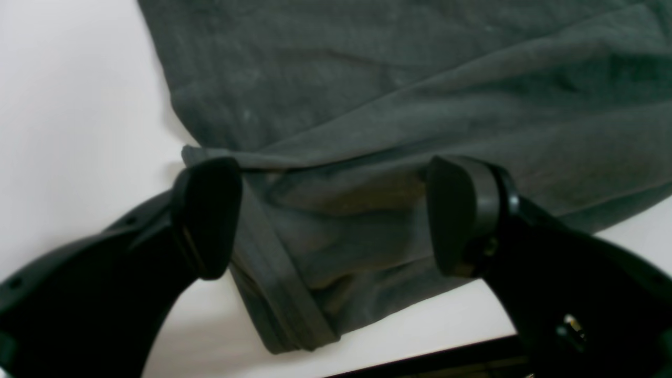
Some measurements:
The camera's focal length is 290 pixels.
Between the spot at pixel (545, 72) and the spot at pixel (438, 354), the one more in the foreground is the spot at pixel (545, 72).
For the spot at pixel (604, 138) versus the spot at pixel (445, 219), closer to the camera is the spot at pixel (445, 219).
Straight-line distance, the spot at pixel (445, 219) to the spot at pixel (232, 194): 6.8 cm.
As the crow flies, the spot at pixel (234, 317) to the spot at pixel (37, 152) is 16.8 cm.
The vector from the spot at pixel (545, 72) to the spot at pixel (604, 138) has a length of 3.2 cm.
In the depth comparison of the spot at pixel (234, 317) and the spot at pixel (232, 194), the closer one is the spot at pixel (232, 194).
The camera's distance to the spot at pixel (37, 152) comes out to 18.2 cm.
